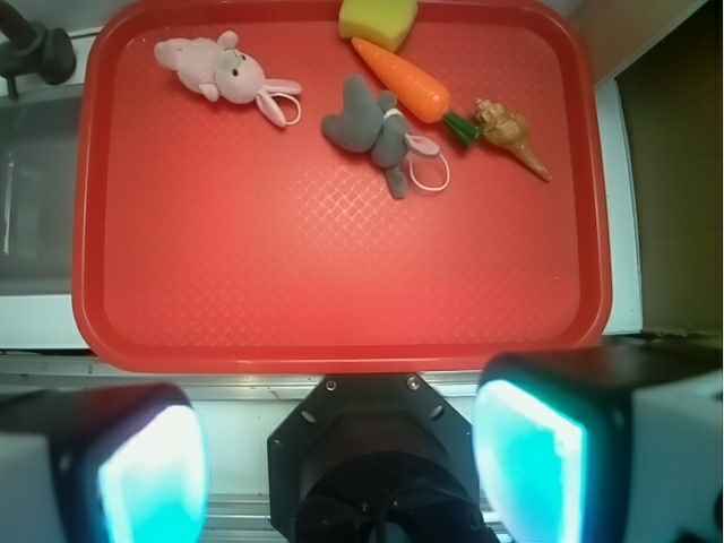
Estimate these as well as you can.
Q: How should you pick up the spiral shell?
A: Grip it gently around its wider part, since its surface is uneven and its tip is narrow.
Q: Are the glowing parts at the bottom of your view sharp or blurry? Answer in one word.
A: Blurry.
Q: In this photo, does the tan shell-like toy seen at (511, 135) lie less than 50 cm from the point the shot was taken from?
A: yes
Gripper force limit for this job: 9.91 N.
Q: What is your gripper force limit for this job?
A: My gripper force limit is 9.91 N.
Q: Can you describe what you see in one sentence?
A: A red tray holds a pink plush bunny, a grey plush toy, an orange carrot, a yellow-green block and a spiral shell, with my two gripper fingers glowing at the bottom.
